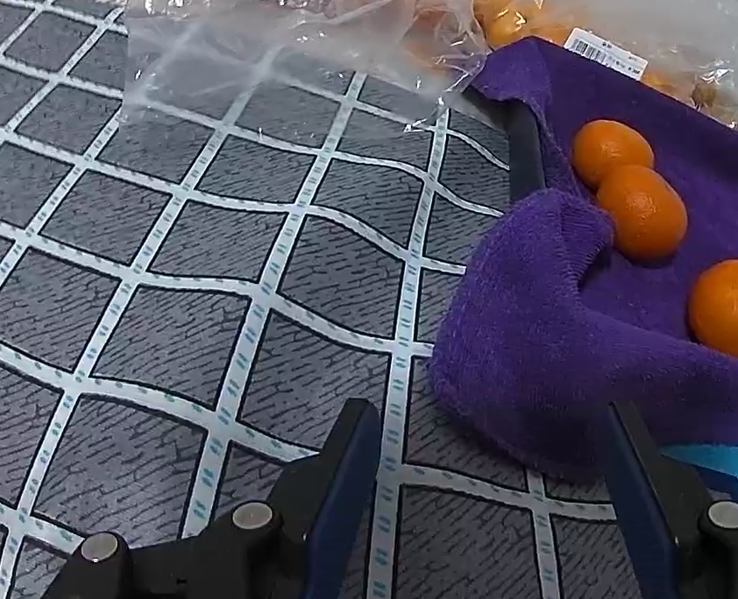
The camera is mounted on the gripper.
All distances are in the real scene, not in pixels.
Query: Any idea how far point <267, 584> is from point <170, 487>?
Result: roughly 5.4cm
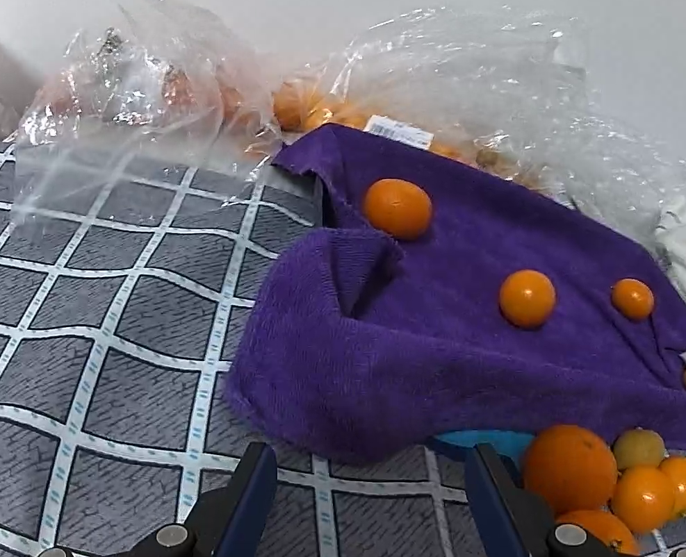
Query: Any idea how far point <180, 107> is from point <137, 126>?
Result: roughly 3.2cm
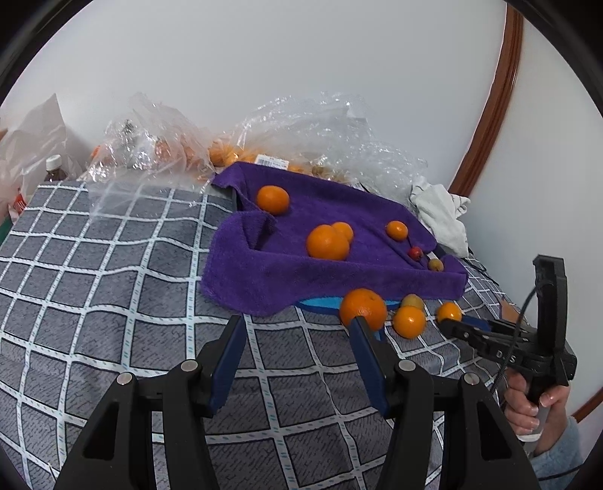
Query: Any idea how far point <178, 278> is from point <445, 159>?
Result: roughly 77.6cm
